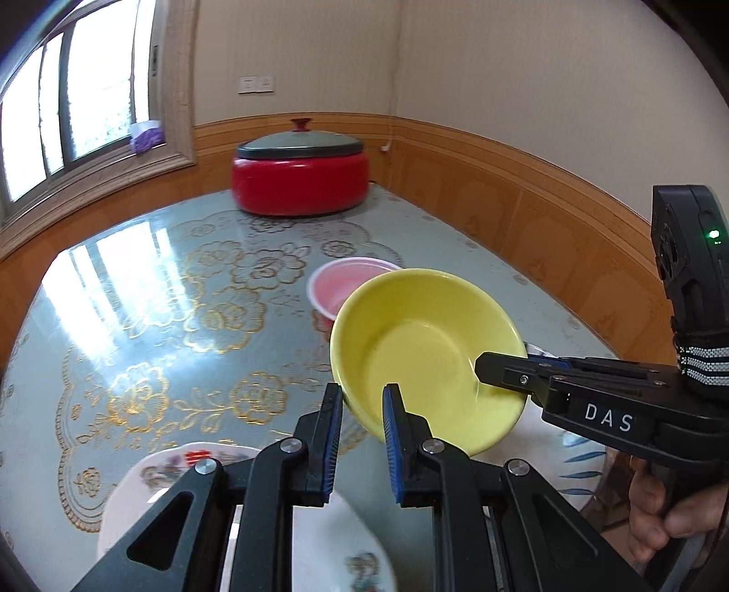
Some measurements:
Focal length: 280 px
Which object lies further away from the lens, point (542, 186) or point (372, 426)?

point (542, 186)

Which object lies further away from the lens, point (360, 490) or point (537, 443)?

point (537, 443)

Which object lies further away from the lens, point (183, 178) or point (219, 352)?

point (183, 178)

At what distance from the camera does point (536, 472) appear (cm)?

6.1 centimetres

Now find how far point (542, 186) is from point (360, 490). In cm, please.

119.1 centimetres

